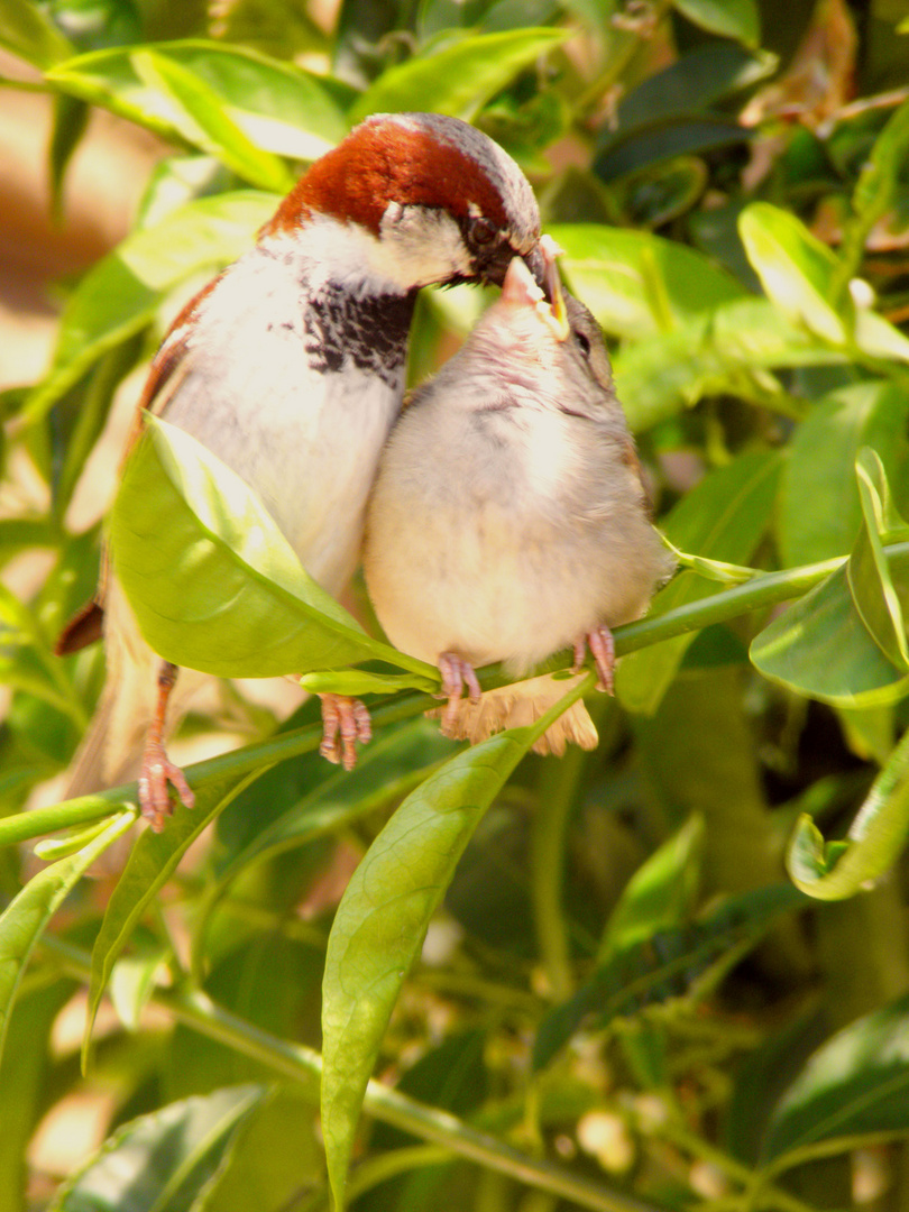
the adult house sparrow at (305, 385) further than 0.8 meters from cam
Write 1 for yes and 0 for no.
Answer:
0
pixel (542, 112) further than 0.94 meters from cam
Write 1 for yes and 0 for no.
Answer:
0
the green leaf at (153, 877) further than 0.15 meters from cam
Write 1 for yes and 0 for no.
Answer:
1
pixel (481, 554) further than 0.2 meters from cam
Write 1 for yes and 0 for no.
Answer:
1
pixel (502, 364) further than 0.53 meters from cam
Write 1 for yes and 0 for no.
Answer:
0
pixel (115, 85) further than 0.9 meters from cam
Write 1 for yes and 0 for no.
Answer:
0
